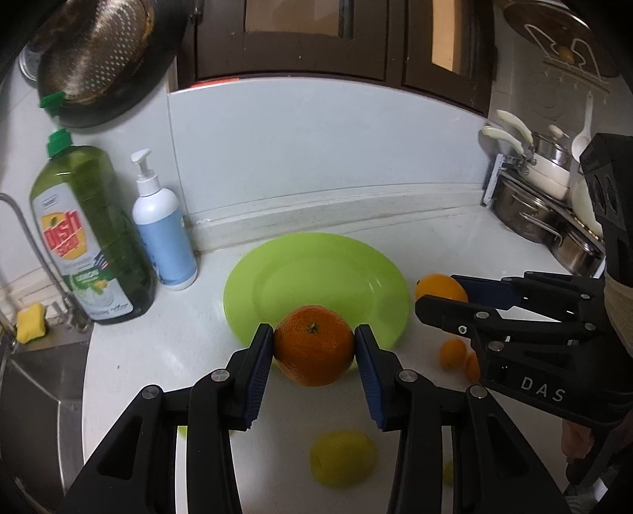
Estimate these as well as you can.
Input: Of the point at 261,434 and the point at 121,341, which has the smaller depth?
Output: The point at 261,434.
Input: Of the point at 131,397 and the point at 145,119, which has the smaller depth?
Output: The point at 131,397.
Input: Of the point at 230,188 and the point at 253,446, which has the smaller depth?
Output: The point at 253,446.
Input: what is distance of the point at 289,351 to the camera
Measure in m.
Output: About 0.103 meters.
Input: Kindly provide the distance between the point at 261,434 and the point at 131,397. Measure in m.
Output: About 0.147 meters.
